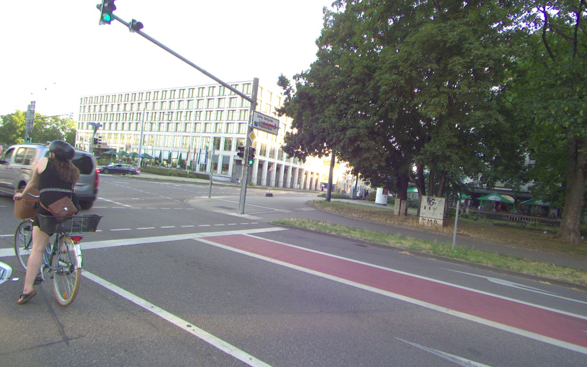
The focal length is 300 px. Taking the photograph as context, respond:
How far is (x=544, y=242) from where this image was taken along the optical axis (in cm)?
1390

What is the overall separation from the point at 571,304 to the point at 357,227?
28.6 feet

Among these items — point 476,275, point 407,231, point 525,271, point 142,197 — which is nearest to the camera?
point 476,275

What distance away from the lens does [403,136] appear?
1431 cm

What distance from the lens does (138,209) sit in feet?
39.1

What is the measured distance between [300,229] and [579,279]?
8.38 m

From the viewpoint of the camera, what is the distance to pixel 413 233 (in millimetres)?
14190

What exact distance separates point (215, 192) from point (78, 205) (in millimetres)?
23871

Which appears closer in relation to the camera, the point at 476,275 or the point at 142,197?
the point at 476,275

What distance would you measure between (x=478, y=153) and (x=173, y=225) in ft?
48.1

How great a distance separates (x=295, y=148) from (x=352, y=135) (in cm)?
727

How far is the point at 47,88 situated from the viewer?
1937 centimetres

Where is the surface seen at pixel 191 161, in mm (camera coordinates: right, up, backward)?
(-26829, 7656, -78197)

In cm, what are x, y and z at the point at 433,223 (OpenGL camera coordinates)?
(717, -158, -1564)

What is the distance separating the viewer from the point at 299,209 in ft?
64.7

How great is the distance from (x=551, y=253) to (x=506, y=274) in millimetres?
6065

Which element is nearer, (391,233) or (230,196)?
(391,233)

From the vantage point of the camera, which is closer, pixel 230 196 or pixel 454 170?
pixel 454 170

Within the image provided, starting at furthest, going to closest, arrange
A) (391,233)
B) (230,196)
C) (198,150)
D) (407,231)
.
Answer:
(198,150) → (230,196) → (407,231) → (391,233)

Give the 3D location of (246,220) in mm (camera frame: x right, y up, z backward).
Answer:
(-2089, -1189, -13005)

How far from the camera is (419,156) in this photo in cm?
1543

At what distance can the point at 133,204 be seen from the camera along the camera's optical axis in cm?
1318

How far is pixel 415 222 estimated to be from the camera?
636 inches
